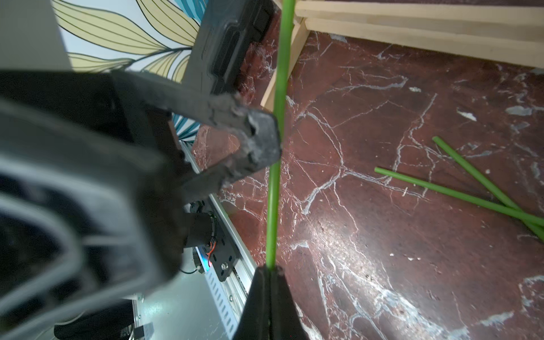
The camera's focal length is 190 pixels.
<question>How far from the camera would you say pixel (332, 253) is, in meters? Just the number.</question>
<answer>0.235</answer>
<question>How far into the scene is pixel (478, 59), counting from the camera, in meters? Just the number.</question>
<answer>0.169</answer>
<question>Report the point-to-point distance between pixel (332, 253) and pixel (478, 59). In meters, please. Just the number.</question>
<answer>0.226</answer>
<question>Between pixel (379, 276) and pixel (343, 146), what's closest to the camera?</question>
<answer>pixel (379, 276)</answer>
